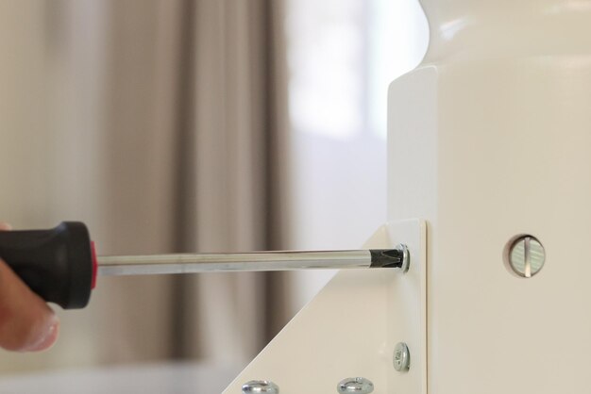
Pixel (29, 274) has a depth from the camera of 328 millimetres.
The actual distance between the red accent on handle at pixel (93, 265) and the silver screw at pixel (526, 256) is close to 133 millimetres.
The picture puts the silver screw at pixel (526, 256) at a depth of 379 millimetres.
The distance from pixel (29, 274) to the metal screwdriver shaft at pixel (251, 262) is 86 millimetres.
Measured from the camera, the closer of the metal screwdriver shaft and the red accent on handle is the red accent on handle.
